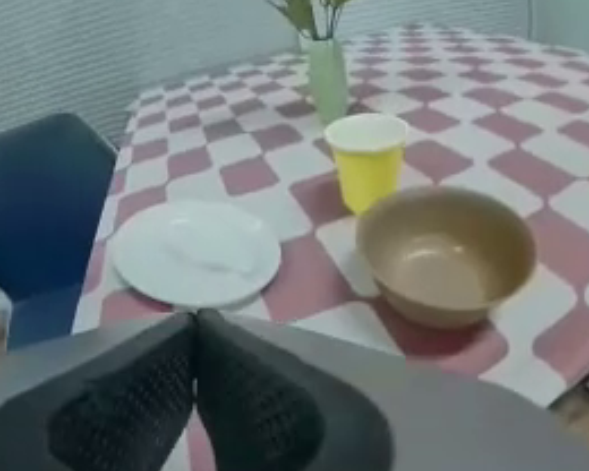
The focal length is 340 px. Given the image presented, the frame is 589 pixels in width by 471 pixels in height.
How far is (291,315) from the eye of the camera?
0.27 m

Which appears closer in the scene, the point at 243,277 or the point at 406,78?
the point at 243,277

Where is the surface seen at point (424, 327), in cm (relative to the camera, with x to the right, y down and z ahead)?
(9.0, 6.4, 24.8)

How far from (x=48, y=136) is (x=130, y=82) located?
39.7 centimetres

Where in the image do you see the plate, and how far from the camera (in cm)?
(193, 250), 32.8 cm

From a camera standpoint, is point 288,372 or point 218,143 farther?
point 218,143

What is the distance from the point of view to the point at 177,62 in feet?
2.97

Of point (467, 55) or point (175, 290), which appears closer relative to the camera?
point (175, 290)

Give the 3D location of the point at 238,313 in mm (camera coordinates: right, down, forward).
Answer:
(-41, 61, 271)

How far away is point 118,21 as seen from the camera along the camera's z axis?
0.77m

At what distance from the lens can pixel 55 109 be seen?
0.85 metres

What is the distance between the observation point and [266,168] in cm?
43.9

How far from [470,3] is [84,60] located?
143.4 cm

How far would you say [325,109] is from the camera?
0.51m

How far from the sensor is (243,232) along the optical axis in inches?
13.56

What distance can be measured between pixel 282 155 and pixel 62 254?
1.957 feet

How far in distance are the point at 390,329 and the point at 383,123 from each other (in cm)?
18.4

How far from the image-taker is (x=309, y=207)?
0.37m
